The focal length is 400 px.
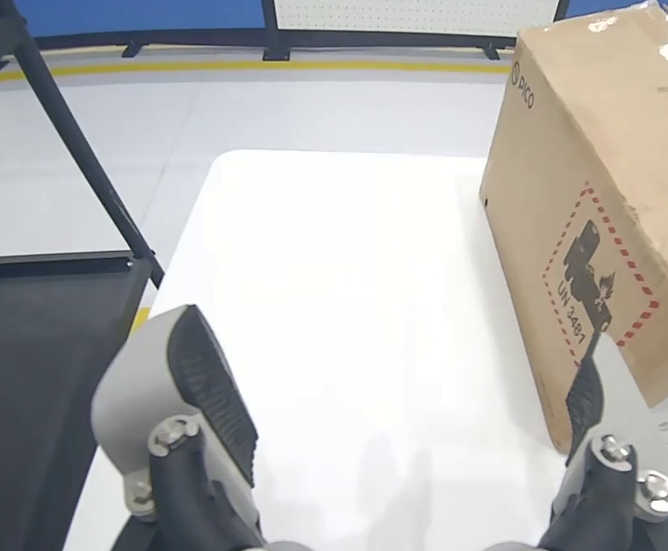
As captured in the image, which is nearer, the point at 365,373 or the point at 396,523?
the point at 396,523

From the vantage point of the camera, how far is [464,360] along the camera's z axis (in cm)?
30.8

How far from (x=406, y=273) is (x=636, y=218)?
22.0 centimetres

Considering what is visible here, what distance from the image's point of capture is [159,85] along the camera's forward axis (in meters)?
2.059

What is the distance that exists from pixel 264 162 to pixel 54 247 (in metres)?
1.182

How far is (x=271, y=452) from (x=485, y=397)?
0.164 m

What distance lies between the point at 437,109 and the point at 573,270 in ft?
6.094

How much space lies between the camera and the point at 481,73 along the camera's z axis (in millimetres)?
2109

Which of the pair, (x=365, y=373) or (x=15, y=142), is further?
(x=15, y=142)

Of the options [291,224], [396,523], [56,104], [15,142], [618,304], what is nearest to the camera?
[618,304]

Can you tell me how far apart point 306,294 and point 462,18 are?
2.327 meters

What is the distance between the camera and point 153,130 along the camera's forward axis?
1.800m

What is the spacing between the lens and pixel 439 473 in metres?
0.252

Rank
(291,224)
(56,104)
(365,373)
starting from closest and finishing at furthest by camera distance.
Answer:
(365,373) → (291,224) → (56,104)

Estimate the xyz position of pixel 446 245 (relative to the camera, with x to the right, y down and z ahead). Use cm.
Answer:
(11.4, -3.1, 39.5)

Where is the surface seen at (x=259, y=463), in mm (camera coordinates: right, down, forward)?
(-52, 130, 271)

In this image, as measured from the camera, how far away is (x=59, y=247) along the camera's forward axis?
4.504ft

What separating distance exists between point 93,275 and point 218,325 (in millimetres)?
445

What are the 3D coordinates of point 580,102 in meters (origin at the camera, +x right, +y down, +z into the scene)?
(0.155, -0.111, 0.236)

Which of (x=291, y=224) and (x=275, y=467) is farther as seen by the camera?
(x=291, y=224)

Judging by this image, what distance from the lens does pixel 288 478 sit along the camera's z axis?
0.262 metres

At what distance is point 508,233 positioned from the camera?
34.7 cm

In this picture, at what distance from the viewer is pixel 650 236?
0.160m
